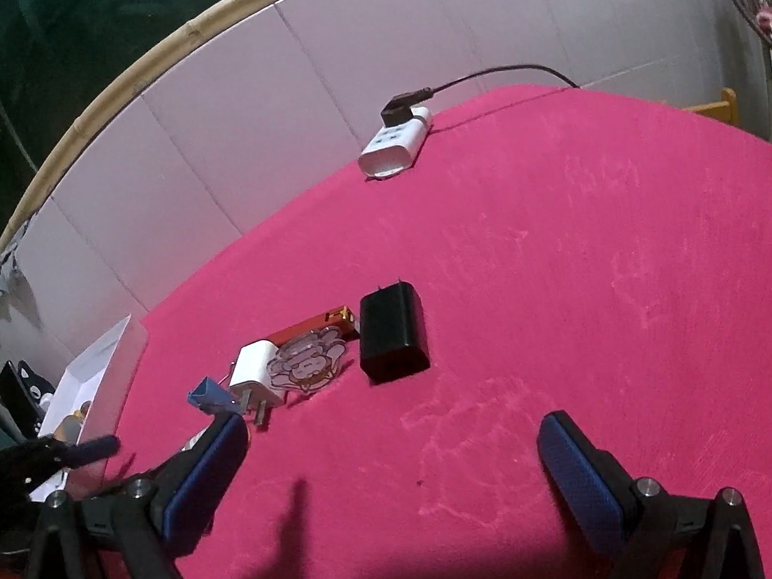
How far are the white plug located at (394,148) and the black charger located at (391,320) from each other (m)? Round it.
0.22
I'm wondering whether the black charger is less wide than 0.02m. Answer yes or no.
No.
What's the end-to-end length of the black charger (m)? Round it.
0.05
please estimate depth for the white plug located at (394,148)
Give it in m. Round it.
0.31
